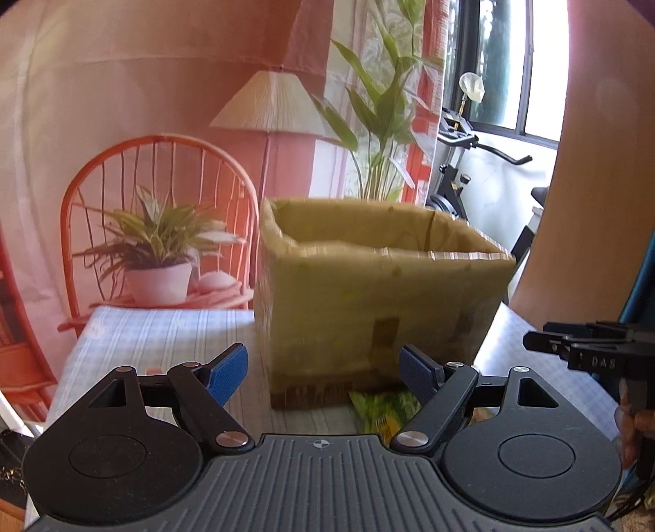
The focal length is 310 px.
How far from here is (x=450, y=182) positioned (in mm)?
1375

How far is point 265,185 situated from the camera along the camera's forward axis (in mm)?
586

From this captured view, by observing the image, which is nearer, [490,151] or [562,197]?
[562,197]

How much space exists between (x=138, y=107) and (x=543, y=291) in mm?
934

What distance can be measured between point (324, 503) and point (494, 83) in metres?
2.16

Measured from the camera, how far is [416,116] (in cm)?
68.9

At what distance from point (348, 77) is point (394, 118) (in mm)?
164

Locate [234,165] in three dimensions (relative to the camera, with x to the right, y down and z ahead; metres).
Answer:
(-0.161, -0.208, 0.531)

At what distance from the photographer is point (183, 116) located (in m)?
0.44

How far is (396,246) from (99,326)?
0.54 metres

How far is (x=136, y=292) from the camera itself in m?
0.53

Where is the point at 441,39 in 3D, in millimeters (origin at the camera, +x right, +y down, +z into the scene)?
(332, -654, 606)

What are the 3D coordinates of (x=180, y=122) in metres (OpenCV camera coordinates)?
(-0.241, -0.263, 0.439)

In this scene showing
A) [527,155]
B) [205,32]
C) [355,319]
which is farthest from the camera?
[527,155]

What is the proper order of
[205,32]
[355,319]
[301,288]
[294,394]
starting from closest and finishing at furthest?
1. [301,288]
2. [355,319]
3. [294,394]
4. [205,32]

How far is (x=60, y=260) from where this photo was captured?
41.4 centimetres

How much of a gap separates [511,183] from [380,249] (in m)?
1.25

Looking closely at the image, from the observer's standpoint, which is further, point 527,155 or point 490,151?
point 490,151

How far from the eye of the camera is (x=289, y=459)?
0.05 meters

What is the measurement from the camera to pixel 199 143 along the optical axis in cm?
47.5

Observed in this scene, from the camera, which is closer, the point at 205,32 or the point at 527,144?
the point at 205,32

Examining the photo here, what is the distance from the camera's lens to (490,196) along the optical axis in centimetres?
144.5

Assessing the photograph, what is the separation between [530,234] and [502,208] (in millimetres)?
504
